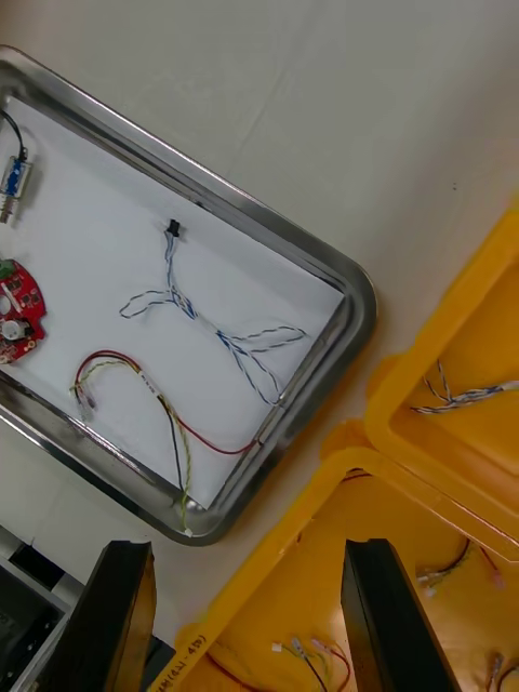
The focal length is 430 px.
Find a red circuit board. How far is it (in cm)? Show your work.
Position in the image: (26, 306)
Edges: (23, 267), (23, 355)
Apparent size = 355 − 267 = 88 px
True size ≈ 7.4 cm
Distance from the camera = focal length × true size / apparent size = 430 × 7.4 / 88 = 36.2 cm
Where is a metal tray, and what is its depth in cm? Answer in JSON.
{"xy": [356, 316], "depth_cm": 28.5}
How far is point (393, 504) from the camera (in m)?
0.332
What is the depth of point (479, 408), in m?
0.304
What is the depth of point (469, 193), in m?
0.281
